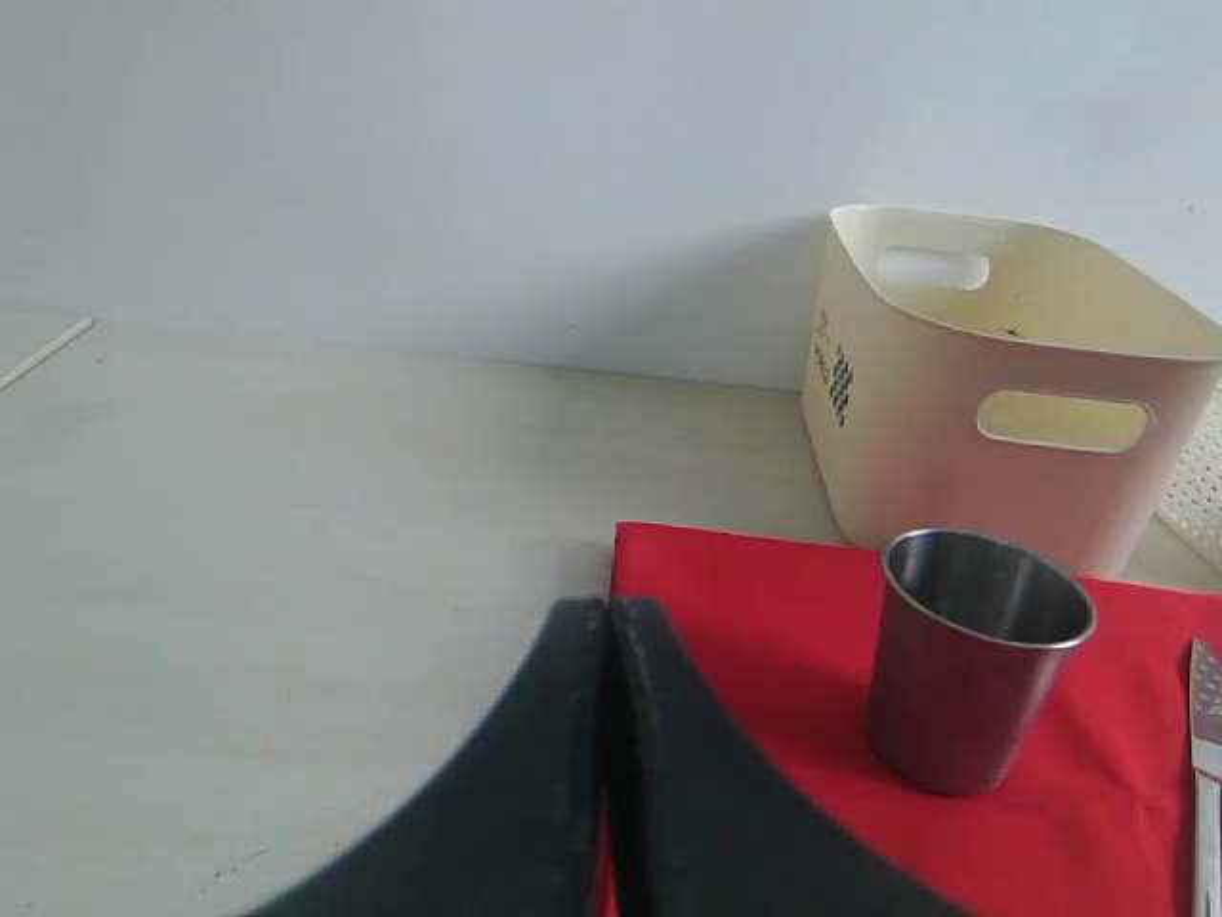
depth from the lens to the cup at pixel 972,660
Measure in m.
About 0.326 metres.
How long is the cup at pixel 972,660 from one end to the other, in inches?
3.9 inches.
